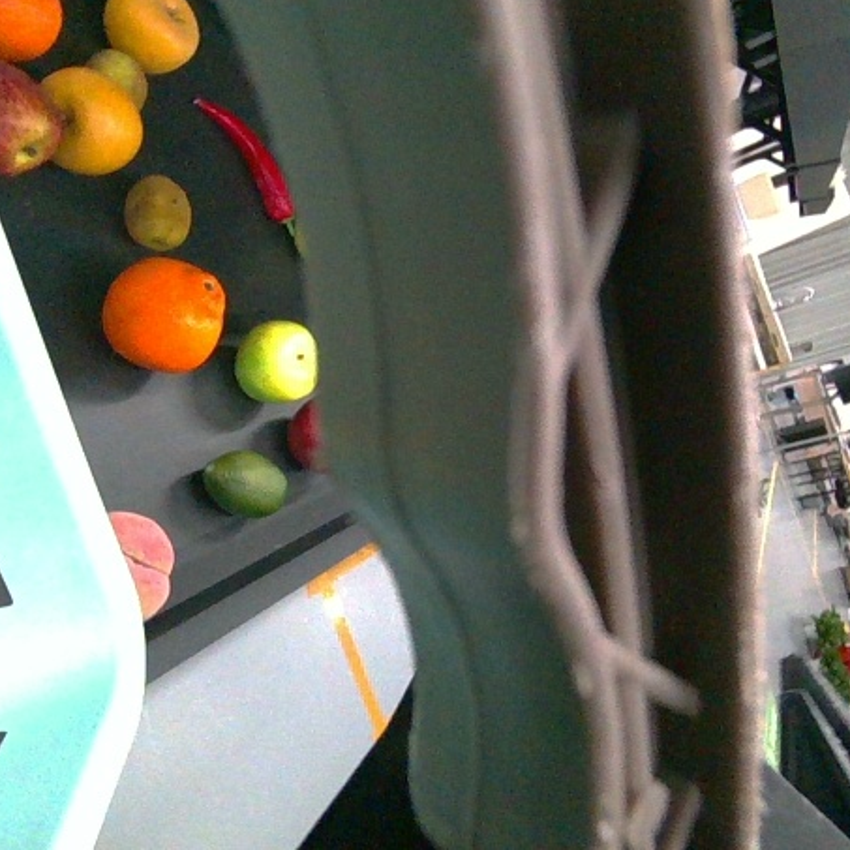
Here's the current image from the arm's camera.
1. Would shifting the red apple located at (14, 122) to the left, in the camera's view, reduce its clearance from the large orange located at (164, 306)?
no
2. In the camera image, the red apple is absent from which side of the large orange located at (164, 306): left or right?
right
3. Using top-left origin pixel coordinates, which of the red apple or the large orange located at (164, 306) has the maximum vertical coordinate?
the large orange
